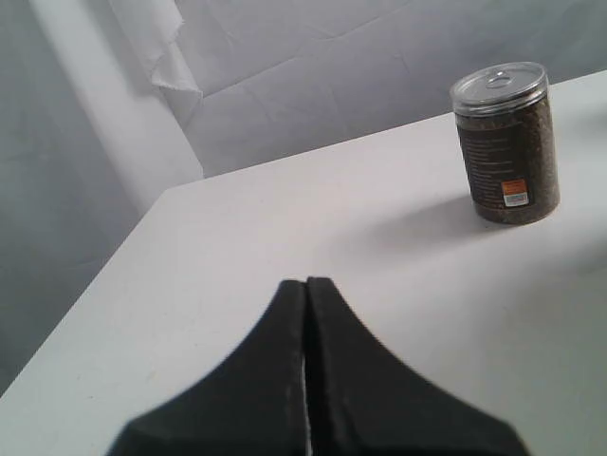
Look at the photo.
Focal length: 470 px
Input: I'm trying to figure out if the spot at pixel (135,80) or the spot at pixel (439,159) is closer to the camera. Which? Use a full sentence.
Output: Checking the spot at pixel (135,80) against the spot at pixel (439,159), the one with less depth is the spot at pixel (439,159).
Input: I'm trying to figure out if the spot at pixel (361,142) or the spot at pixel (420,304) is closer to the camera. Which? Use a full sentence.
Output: Checking the spot at pixel (361,142) against the spot at pixel (420,304), the one with less depth is the spot at pixel (420,304).
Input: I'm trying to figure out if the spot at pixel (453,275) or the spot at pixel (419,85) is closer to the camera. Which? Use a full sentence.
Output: Checking the spot at pixel (453,275) against the spot at pixel (419,85), the one with less depth is the spot at pixel (453,275).
